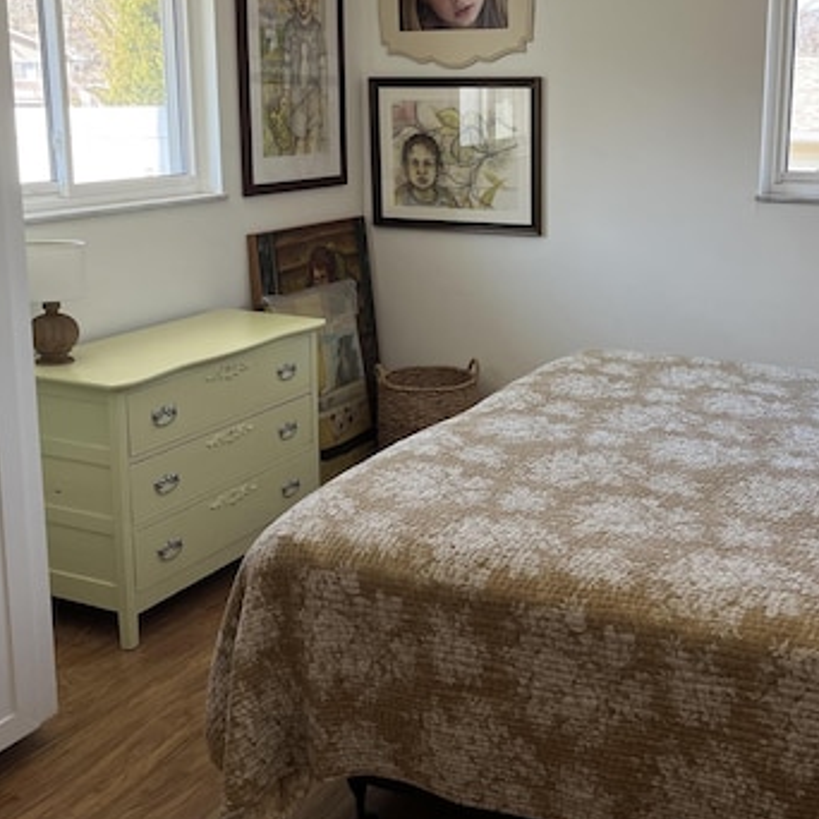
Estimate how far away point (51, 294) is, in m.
3.062
